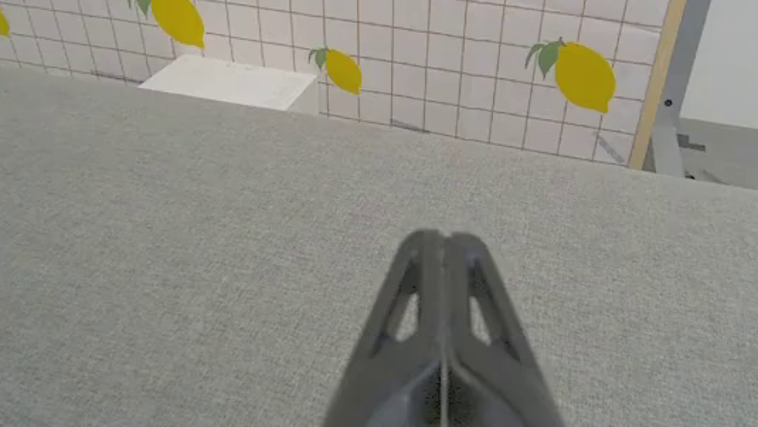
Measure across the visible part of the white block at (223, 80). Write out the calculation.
Physical span: about 23.5 cm
Edge pixels: (161, 70), (321, 96)
Span in pixels = sqrt((321 - 161)^2 + (96 - 70)^2) = 162 px
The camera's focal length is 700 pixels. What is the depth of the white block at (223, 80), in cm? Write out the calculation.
Distance = focal length * physical span / span in pixels = 700 * 23.5 / 162 = 101.5 cm
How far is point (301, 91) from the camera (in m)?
0.97
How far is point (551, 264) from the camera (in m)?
0.34
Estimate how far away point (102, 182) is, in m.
0.38
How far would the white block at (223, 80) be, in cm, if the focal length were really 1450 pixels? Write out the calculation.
Distance = focal length * physical span / span in pixels = 1450 * 23.5 / 162 = 210.3 cm
